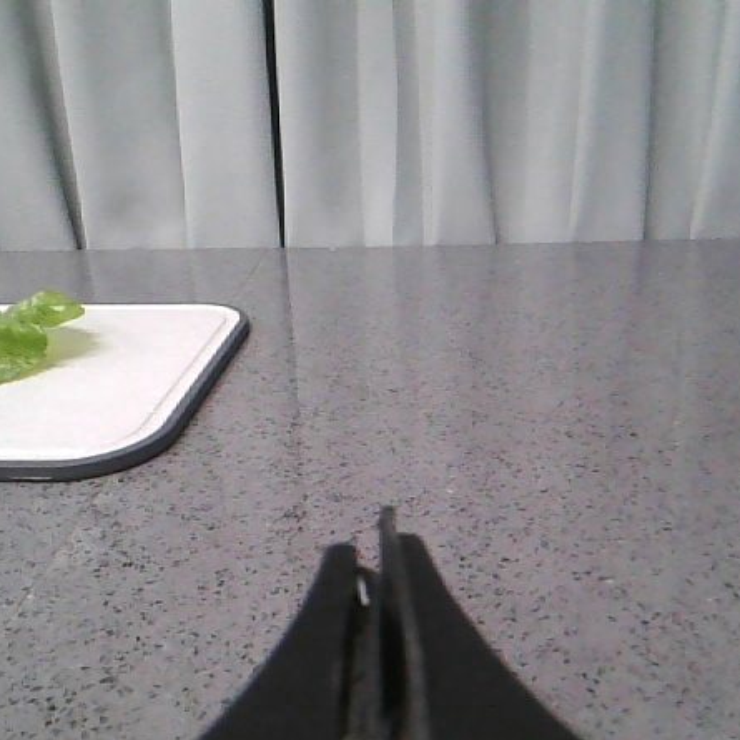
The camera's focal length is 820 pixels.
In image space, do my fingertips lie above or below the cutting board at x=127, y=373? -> Below
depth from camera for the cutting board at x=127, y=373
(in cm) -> 45.8 cm
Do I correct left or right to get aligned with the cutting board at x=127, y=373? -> Left
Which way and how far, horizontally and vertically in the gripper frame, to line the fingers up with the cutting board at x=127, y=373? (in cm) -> 13.6 cm to the left; 8.6 cm down
